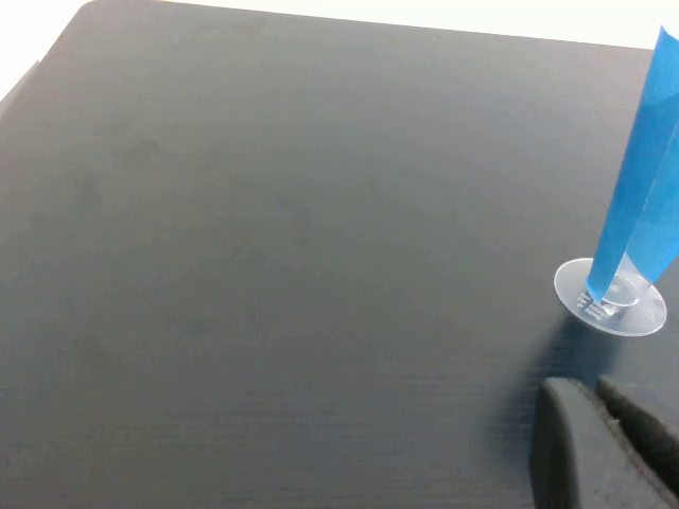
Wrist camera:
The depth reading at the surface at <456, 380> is twenty-five centimetres.
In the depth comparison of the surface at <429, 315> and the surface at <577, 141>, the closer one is the surface at <429, 315>.
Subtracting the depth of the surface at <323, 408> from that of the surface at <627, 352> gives four centimetres.
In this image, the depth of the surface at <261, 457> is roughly twenty-two centimetres.
